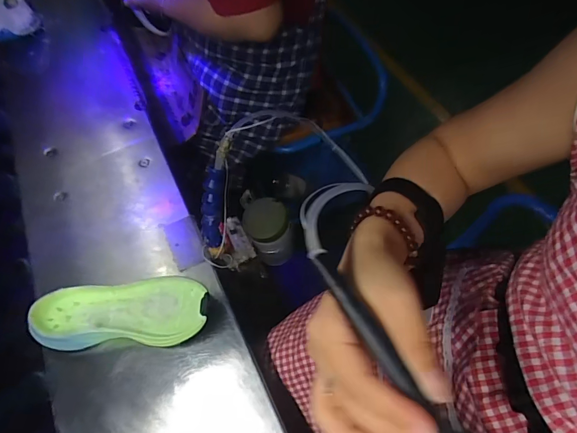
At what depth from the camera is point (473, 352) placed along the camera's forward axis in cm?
34.5

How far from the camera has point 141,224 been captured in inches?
24.84

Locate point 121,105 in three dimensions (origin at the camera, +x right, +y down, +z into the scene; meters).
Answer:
(-0.332, -0.222, 0.801)

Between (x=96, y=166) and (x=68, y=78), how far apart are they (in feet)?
1.069

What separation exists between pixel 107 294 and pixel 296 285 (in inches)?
12.92

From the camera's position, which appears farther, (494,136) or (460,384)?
(460,384)

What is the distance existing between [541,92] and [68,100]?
0.926 meters

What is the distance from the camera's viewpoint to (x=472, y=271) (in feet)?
1.341

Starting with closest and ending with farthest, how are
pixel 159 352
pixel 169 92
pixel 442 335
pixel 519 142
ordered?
1. pixel 519 142
2. pixel 442 335
3. pixel 159 352
4. pixel 169 92

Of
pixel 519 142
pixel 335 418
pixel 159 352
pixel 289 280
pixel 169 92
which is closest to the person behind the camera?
pixel 335 418

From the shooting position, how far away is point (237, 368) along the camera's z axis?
1.630 ft

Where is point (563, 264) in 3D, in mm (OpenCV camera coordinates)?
(184, 32, 241)

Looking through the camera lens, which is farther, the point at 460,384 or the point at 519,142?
the point at 460,384

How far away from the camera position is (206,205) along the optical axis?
1.692ft

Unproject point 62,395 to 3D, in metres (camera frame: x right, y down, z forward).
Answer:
(-0.277, 0.222, 0.500)

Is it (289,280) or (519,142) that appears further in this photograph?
(289,280)

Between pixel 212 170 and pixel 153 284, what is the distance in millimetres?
184

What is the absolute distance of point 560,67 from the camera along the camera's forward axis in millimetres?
228

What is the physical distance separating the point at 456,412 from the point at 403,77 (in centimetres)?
99.3

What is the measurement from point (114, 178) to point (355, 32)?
64.3 centimetres

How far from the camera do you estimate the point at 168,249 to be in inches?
23.57

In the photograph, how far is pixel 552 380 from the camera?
0.896 ft

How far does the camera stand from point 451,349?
0.366 m
